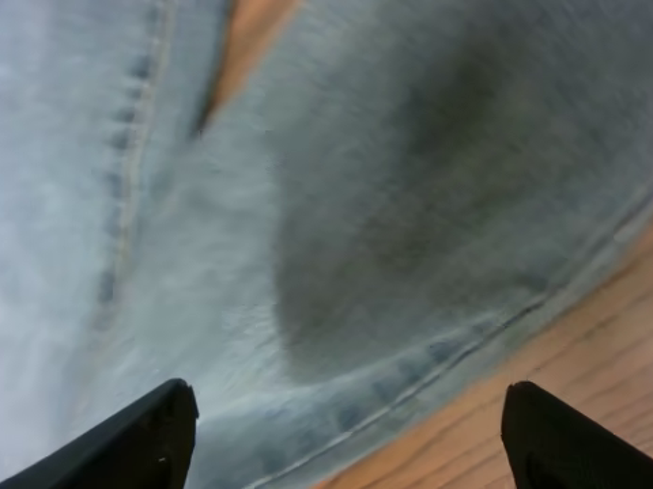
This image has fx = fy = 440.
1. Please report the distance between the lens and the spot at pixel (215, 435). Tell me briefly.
Depth: 21.1 cm.
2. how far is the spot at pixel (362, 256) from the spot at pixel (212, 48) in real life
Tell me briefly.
roughly 8.8 cm
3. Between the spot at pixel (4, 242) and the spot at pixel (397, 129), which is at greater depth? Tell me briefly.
The spot at pixel (4, 242), by depth.
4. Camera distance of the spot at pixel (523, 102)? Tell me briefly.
Somewhere near 12.7 cm.
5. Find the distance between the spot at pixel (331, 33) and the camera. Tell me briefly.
That's 13.7 cm.
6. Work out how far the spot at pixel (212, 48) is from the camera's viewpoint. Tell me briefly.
I'd say 15.0 cm.
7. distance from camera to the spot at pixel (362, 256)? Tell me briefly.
That's 15.9 cm.
